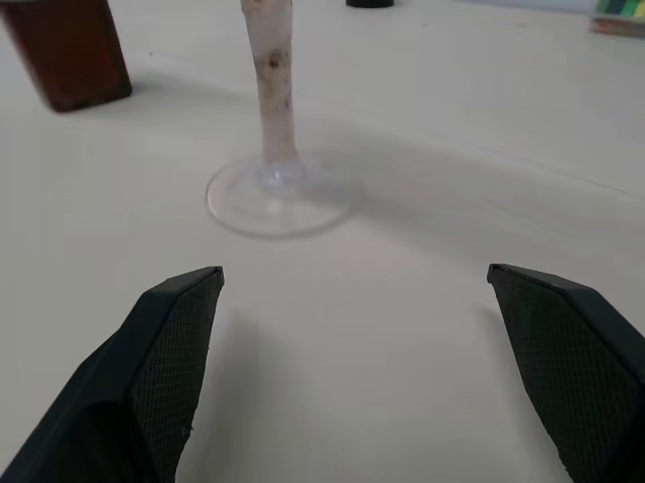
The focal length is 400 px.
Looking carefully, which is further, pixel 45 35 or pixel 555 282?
pixel 45 35

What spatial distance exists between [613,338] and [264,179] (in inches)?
5.55

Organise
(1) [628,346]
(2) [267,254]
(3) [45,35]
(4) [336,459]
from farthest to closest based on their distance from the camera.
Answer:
(3) [45,35]
(2) [267,254]
(4) [336,459]
(1) [628,346]

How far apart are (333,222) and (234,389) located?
0.253 feet

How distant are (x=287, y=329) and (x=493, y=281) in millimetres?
56

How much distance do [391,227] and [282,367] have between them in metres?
0.072

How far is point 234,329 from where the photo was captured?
0.114 m

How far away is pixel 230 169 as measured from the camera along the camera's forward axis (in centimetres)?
18.2

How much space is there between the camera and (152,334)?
6.4cm

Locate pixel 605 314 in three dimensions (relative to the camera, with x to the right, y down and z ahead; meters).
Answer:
(0.049, 0.012, 0.067)

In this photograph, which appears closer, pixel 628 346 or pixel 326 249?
pixel 628 346

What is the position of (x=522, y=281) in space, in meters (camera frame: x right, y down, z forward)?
(0.045, 0.008, 0.088)

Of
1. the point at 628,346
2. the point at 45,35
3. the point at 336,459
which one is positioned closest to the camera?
the point at 628,346

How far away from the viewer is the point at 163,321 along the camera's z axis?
67 mm

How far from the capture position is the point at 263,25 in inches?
4.81

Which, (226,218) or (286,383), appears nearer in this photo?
(286,383)

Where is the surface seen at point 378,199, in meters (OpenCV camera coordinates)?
(0.026, -0.019, 0.167)

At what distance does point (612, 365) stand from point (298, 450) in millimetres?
62

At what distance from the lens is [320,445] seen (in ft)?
0.290

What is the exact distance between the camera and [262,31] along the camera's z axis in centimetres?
12.4

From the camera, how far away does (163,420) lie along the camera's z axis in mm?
65

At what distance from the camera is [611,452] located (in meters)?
0.060

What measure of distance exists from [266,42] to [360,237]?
2.89 inches
